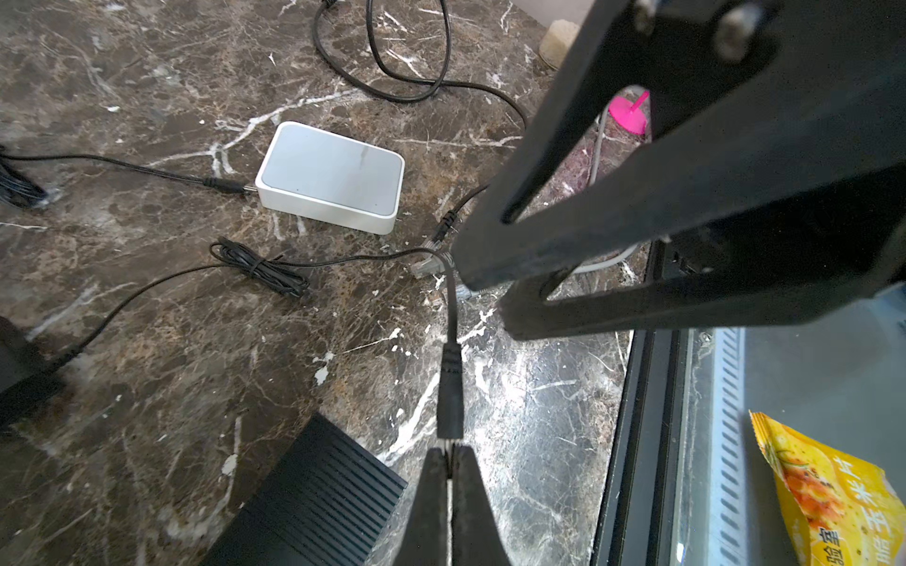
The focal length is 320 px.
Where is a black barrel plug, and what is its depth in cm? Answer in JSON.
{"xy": [449, 392], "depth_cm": 9.6}
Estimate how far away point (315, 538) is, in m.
0.157
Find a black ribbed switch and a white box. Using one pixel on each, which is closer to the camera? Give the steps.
Black ribbed switch: pixel (319, 500), depth ≈ 16.4 cm
White box: pixel (333, 176), depth ≈ 25.2 cm
Compare the depths: 16.4 < 25.2
Answer: black ribbed switch
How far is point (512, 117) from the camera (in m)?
0.394
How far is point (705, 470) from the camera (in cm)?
26.8
